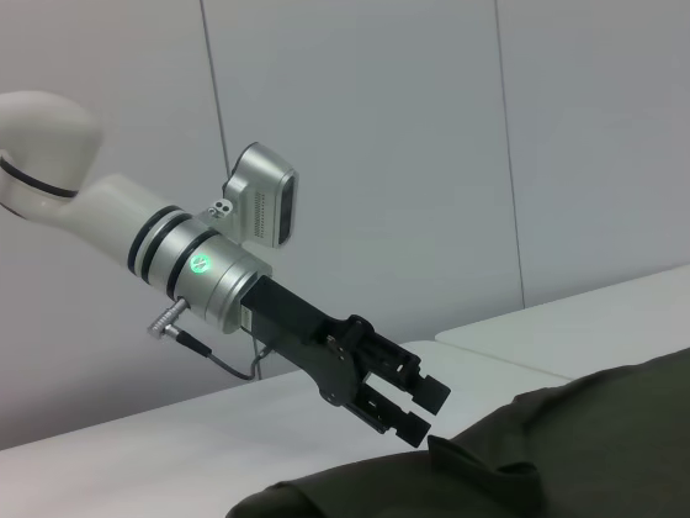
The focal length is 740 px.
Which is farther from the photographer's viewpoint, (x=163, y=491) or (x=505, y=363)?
(x=505, y=363)

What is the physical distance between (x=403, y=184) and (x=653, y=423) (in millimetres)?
494

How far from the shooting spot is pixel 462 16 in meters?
0.999

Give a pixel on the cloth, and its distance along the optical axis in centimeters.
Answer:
(578, 469), 52.1 centimeters

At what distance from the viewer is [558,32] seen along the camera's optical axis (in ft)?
3.477

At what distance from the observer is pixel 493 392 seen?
71.4 centimetres

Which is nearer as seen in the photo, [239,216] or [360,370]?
[360,370]

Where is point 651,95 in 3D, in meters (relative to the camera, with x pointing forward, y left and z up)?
(1.133, -0.467, 0.250)

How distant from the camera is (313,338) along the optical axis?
54.1 cm

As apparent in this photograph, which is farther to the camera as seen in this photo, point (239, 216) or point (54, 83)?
point (54, 83)

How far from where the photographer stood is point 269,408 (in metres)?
0.765

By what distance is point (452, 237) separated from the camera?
1.027 m

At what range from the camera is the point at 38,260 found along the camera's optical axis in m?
0.821

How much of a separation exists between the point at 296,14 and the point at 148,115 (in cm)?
21.9

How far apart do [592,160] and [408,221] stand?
1.041 ft

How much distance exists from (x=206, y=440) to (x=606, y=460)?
1.168ft

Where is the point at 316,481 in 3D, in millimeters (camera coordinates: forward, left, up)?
(518, 20, -153)

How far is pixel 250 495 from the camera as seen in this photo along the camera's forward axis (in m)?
0.567
